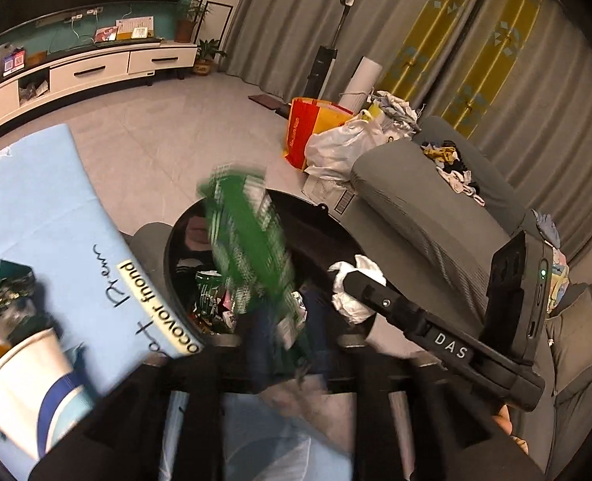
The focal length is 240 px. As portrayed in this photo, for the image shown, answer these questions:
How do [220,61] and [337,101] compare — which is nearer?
[337,101]

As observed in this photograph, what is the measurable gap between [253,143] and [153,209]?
694mm

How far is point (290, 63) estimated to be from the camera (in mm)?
1652

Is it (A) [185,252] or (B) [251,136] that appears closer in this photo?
(A) [185,252]

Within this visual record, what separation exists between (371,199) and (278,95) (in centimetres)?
178.2

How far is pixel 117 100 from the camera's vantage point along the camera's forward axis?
1.04 metres

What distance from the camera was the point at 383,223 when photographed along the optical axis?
26.57 inches

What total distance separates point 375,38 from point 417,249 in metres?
1.60

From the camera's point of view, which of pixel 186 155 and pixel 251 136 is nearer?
pixel 186 155

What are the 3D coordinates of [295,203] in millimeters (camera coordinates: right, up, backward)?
(0, 47, -304)

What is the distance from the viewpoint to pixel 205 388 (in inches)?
2.35

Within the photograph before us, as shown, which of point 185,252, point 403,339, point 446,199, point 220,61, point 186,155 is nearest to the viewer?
point 185,252

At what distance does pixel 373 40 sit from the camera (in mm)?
1213

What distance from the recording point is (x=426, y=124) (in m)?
1.05

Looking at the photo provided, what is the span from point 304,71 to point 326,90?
0.916 feet

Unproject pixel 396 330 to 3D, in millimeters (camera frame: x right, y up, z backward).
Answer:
(362, -322, -765)

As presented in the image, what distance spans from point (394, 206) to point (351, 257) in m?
0.35

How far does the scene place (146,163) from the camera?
2.679 ft

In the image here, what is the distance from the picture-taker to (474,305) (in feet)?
1.70

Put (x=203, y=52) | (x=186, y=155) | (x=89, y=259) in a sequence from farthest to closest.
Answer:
(x=203, y=52), (x=186, y=155), (x=89, y=259)

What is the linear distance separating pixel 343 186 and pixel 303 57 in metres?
1.44

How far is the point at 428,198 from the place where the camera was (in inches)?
23.73

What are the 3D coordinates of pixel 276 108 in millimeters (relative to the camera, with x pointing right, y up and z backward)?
(-144, 1012, -1643)
